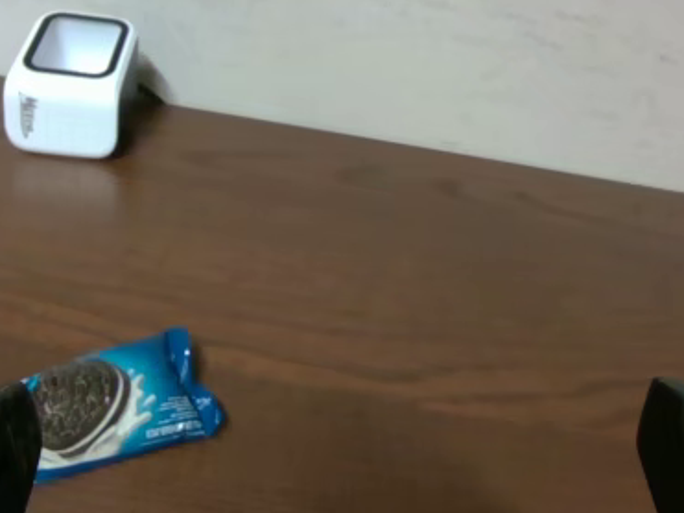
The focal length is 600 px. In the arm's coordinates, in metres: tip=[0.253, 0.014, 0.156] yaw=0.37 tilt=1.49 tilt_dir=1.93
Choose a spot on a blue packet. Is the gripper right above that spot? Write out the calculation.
Blue packet: pixel (124, 405)
Going straight down, the gripper lands: below the picture
Gap right in the picture ≈ -0.074 m
Gap up in the picture ≈ 0.119 m
Picture right, in the arm's axes = (cos(yaw), sin(yaw)) = (cos(0.37), sin(0.37)) = (0.932, 0.362)
Picture up, in the arm's axes = (-sin(yaw), cos(yaw)) = (-0.362, 0.932)
Move = gap right · picture right + gap up · picture up = -0.074 · (0.932, 0.362) + 0.119 · (-0.362, 0.932) = (-0.112, 0.084) m
Goal = tip + move = (0.253, 0.014) + (-0.112, 0.084) = (0.141, 0.098) m
Length of the move = √((-0.112)² + 0.084²) = 0.140 m
Lined up (within 0.02 m)? 0.140 ≥ 0.02, so no
